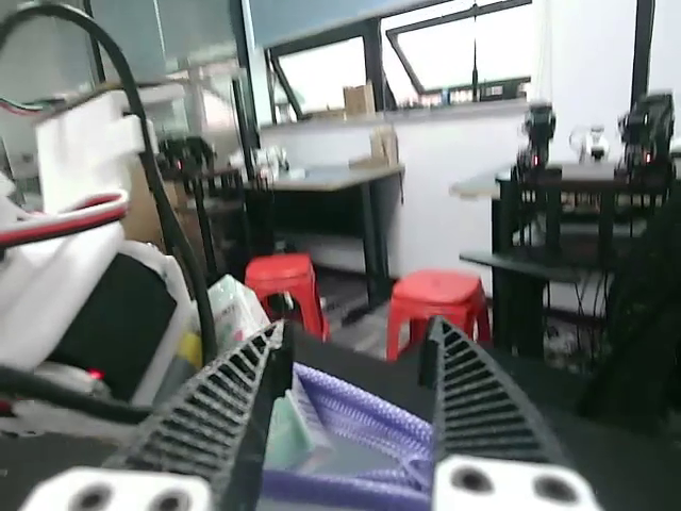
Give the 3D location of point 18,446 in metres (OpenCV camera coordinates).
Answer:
(-0.287, 0.165, 0.414)

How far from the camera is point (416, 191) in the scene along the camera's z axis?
244.5 centimetres

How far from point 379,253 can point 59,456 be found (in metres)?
2.17

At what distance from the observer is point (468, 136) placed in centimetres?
221.7

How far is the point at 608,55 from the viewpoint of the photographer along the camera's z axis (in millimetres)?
1786

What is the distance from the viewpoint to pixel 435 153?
234.0 cm

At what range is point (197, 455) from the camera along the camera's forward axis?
0.08 meters

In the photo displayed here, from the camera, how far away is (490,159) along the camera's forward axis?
216.5 centimetres

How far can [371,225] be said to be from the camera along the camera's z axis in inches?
97.37

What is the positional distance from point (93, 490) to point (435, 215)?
2393mm

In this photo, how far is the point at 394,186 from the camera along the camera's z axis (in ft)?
8.30

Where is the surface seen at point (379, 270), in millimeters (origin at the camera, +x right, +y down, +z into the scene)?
(157, 79, 2532)

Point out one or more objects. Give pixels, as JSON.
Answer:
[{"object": "pouch", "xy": [363, 425]}]

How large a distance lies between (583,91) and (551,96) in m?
0.12
